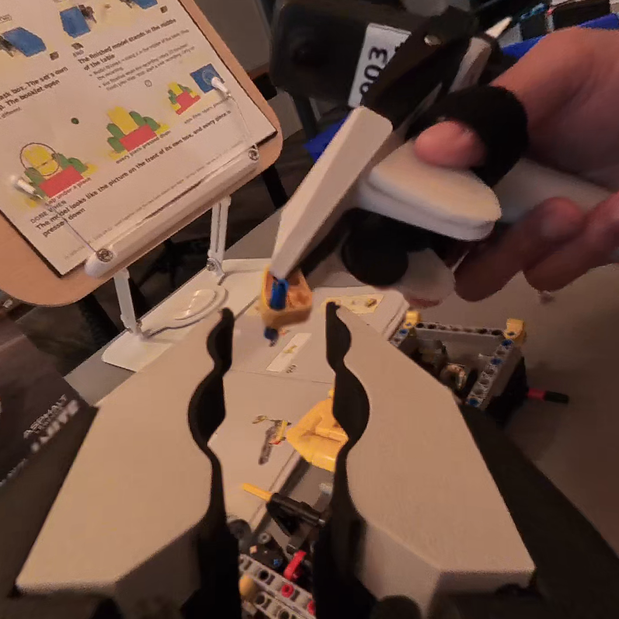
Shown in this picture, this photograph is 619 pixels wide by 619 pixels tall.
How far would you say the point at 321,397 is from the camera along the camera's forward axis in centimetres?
34.4

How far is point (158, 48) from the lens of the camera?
0.489 meters

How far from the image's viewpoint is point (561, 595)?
0.060 meters

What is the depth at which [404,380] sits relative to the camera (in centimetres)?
10.2

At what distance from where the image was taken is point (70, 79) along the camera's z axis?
17.07 inches

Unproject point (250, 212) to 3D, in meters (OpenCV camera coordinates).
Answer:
(-0.435, -0.674, 3.425)

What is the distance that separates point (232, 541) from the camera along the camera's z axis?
244mm

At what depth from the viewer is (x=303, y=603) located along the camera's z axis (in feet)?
0.637

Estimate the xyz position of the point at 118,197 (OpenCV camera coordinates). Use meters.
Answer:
(-0.173, -0.098, 0.426)

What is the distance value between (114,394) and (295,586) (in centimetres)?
15.6

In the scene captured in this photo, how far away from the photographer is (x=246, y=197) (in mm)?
3776

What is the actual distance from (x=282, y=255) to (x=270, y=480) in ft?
0.632

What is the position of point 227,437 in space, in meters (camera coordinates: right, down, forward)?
(-0.062, 0.097, 0.339)

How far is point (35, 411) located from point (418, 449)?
41.2 cm

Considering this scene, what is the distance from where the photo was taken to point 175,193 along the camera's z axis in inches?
17.84
